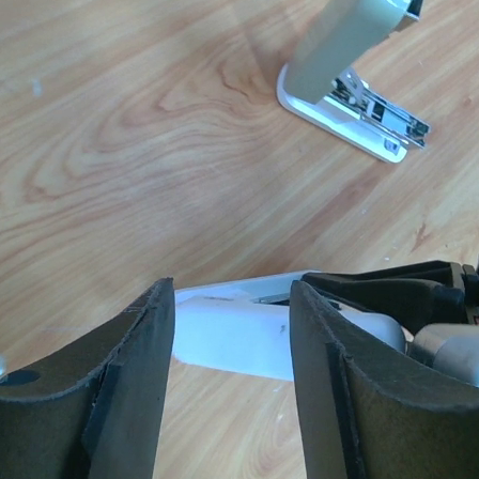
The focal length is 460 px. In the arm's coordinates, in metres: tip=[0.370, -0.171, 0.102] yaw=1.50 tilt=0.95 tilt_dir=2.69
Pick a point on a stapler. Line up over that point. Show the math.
Stapler: pixel (372, 8)
Where the gripper would land: (144, 261)
Offset right in the picture ~ 0.046 m
Offset up in the picture ~ 0.095 m
Picture right, in the arm's axes = (cos(yaw), sin(yaw)) = (cos(1.50), sin(1.50)) = (0.071, 0.997)
Picture up, in the arm's axes = (-sin(yaw), cos(yaw)) = (-0.997, 0.071)
Move = offset right * picture right + offset up * picture up = 0.046 * (0.071, 0.997) + 0.095 * (-0.997, 0.071) = (-0.091, 0.053) m
Goal = tip + move = (0.370, -0.171) + (-0.091, 0.053) = (0.279, -0.118) m
Distance to move = sqrt((-0.091)**2 + 0.053**2) = 0.105 m
Lined up before moving (within 0.02 m)? 0.105 >= 0.02, so no
